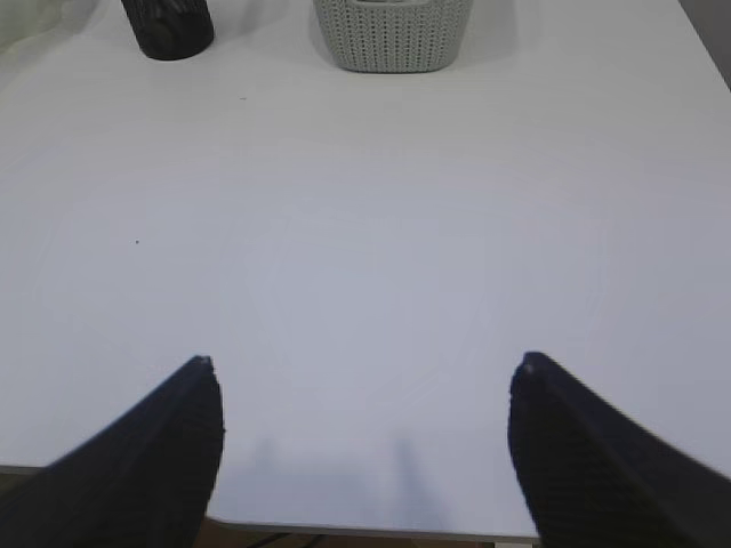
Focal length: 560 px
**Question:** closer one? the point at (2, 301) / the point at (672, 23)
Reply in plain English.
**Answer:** It's the point at (2, 301).

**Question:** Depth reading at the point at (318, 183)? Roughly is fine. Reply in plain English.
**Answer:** Roughly 18 inches.

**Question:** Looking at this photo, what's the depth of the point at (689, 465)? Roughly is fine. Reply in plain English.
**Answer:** The depth is 3 inches.

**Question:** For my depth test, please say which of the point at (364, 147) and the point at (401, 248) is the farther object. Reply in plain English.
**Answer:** I'd go with the point at (364, 147).

